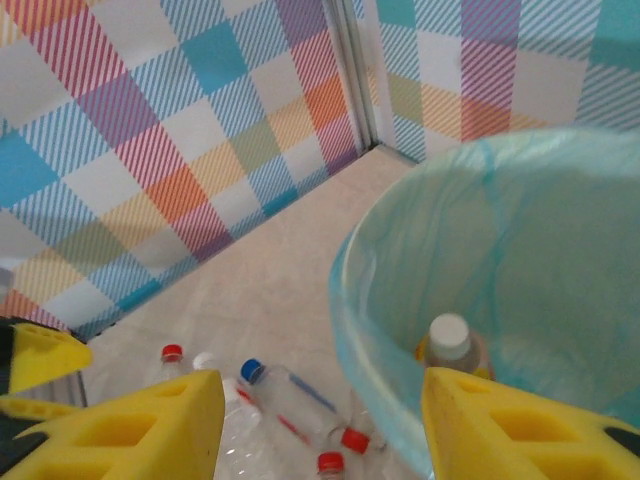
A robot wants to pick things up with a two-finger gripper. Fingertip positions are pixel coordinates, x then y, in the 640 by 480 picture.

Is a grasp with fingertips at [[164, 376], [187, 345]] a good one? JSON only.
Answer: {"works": true}

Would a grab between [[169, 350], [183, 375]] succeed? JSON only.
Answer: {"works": true}

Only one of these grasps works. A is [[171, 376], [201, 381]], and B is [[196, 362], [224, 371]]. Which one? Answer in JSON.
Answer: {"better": "B", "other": "finger_hits_object"}

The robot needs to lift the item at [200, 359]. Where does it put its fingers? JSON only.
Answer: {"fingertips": [[199, 378], [221, 354]]}

